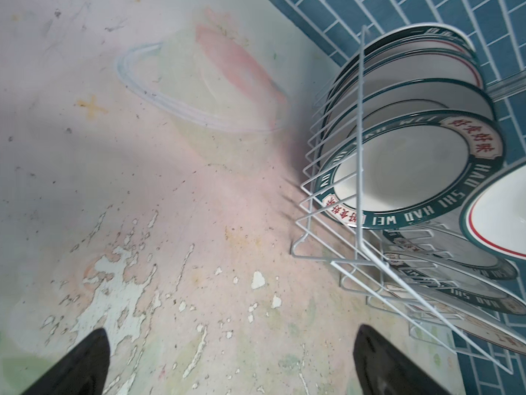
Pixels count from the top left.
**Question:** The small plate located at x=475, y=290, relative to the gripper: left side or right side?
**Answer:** Right.

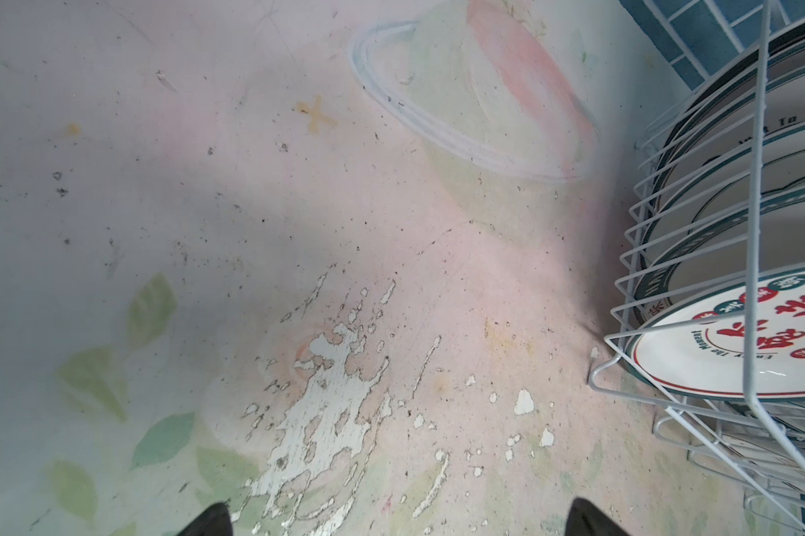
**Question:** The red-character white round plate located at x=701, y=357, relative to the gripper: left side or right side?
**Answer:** Right.

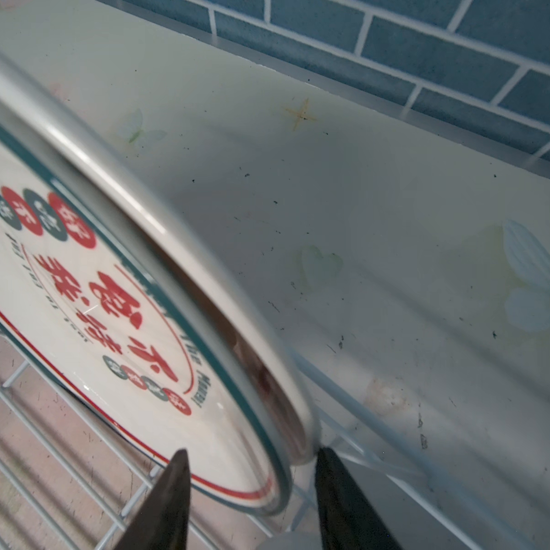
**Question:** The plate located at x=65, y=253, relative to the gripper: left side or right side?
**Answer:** Left.

